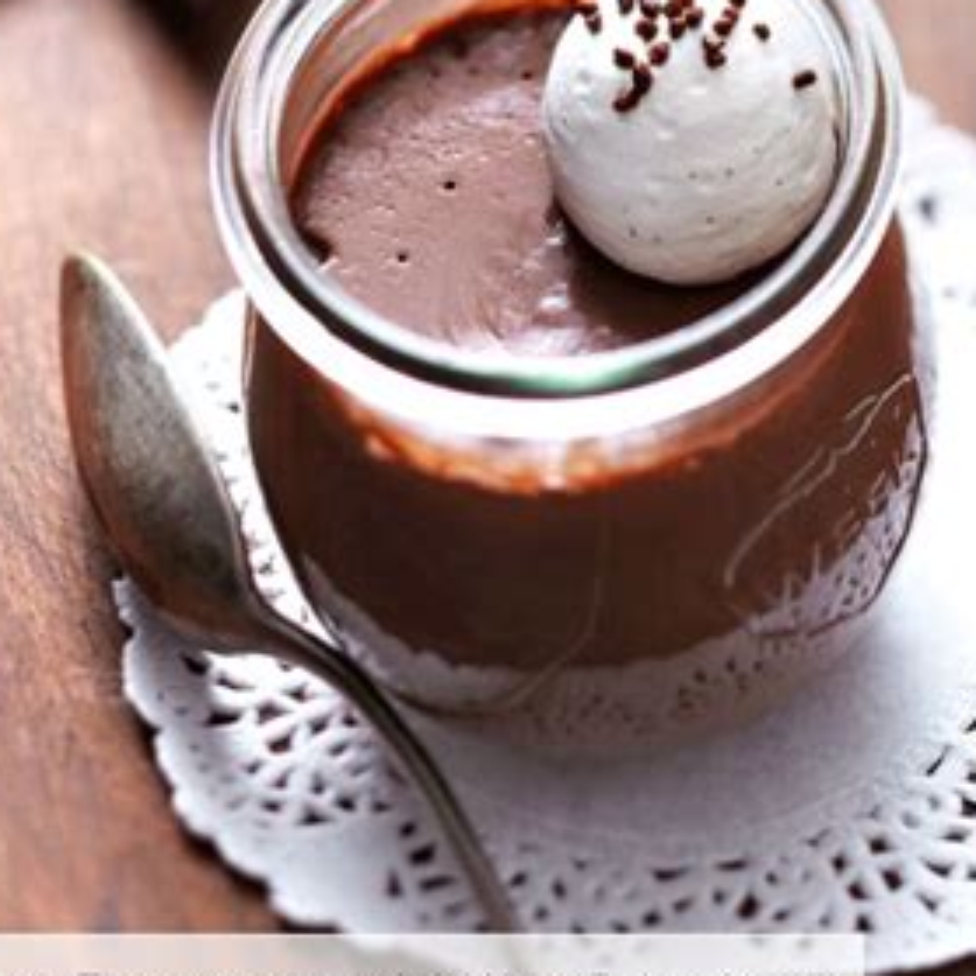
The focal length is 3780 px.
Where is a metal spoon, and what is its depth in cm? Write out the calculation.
Pixel: (201, 529)
Edges: (61, 271), (494, 928)
Apparent size = sqrt((494 - 61)^2 + (928 - 271)^2) = 787 px
Actual size: about 8.3 cm
Distance = focal length * actual size / apparent size = 3780 * 8.3 / 787 = 39.9 cm
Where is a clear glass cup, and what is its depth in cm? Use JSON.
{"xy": [610, 453], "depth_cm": 36.3}
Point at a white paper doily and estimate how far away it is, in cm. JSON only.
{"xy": [862, 753], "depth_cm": 39.1}
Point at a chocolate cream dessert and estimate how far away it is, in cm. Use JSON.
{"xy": [585, 264], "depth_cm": 37.7}
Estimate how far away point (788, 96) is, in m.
0.369
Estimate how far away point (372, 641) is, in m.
0.381
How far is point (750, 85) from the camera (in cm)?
36.7
